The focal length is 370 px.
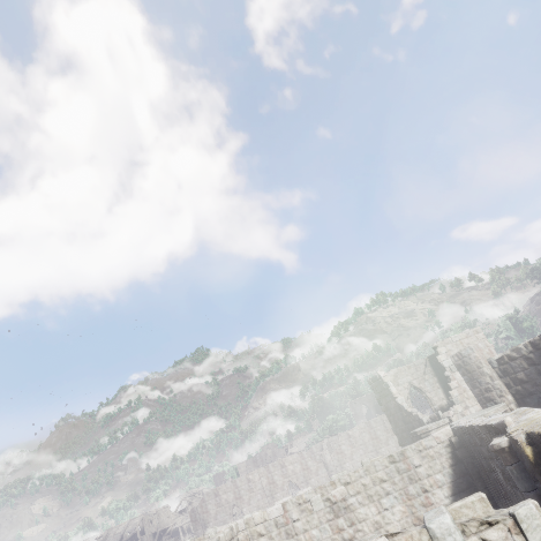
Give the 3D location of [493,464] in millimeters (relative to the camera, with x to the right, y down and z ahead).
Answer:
(7203, 6341, 11842)

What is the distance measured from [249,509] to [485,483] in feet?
144

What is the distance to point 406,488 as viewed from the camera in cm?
1341

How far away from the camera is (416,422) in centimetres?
2336

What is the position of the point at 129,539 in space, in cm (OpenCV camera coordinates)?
(-2417, 4637, 6099)

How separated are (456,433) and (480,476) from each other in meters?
1.58

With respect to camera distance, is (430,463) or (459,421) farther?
(459,421)

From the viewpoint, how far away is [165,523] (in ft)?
198

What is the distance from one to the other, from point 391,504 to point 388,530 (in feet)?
2.71

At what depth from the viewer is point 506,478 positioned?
1102cm

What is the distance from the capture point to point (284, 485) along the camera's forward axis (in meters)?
48.0

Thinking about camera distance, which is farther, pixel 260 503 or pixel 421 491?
pixel 260 503

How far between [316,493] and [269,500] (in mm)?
40522

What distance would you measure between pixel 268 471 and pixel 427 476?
4124 cm

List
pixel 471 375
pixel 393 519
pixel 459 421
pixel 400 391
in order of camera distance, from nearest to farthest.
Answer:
1. pixel 393 519
2. pixel 459 421
3. pixel 471 375
4. pixel 400 391

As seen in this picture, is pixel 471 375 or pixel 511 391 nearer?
pixel 511 391

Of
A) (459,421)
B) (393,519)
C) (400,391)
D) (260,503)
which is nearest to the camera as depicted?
(393,519)

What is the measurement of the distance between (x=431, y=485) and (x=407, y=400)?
1418 cm

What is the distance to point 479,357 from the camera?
16.1 meters

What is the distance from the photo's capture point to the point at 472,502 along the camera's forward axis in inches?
225

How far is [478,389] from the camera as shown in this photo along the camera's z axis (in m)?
16.2

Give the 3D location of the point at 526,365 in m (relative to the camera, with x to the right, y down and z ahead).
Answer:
(10.22, 3.86, 14.80)

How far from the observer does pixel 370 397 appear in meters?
77.8
